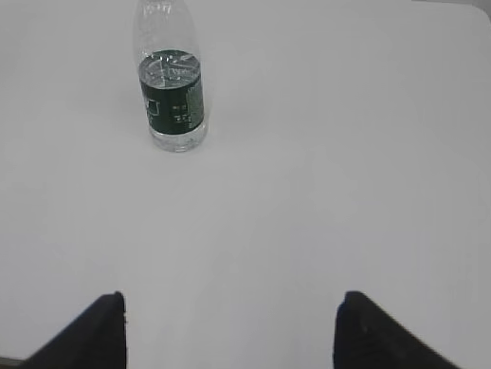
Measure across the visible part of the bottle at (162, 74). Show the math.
Real size ≈ 5.7 cm
Opposite edges: (138, 79), (201, 68)
Size in pixels = √((201 − 138)² + (79 − 68)²) = 64 px
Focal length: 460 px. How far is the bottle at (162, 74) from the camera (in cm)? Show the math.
Distance = focal length × real size / size in pixels = 460 × 5.7 / 64 = 41.0 cm
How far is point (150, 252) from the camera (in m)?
0.390
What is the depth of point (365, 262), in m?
0.389
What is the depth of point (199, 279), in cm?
37.5
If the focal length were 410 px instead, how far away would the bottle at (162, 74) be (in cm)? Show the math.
Distance = focal length × real size / size in pixels = 410 × 5.7 / 64 = 36.5 cm
